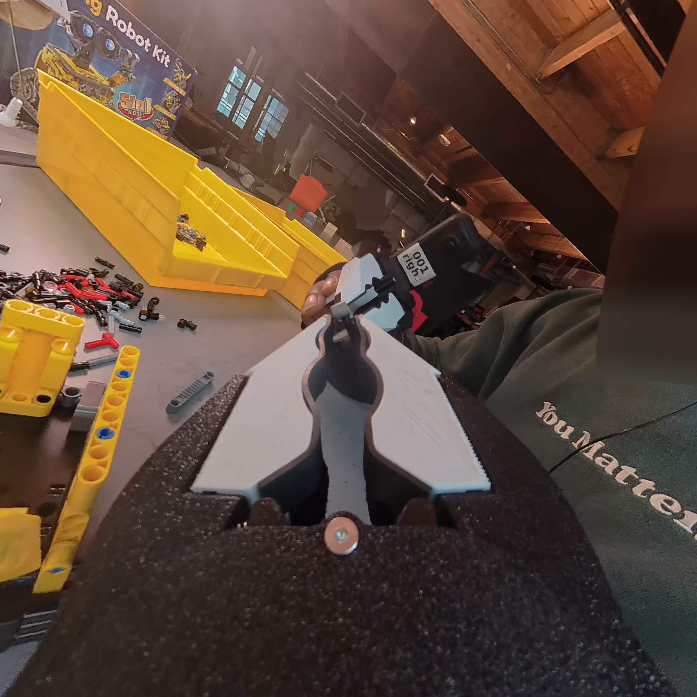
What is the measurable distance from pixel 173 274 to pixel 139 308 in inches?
1.99

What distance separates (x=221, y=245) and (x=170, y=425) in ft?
1.302

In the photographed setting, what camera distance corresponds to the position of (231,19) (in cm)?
343.7

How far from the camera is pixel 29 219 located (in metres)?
0.289

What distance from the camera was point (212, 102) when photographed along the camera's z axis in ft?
12.398

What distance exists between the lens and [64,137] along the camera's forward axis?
34.1 centimetres

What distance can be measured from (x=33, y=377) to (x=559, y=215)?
502.3 centimetres

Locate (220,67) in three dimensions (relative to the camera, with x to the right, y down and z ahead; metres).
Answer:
(-1.598, -3.482, 3.658)

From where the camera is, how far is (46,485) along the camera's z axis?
0.124 m

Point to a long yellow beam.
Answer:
[100,446]

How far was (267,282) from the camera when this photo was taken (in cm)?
44.5

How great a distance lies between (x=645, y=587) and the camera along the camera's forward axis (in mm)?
165

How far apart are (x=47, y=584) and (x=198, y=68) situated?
198.83 inches

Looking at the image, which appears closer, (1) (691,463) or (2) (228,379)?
(1) (691,463)

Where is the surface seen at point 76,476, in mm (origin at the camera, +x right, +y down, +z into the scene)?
(-86, 41, 93)

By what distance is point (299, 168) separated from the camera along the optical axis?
4701 mm

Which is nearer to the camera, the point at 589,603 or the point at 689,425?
the point at 589,603
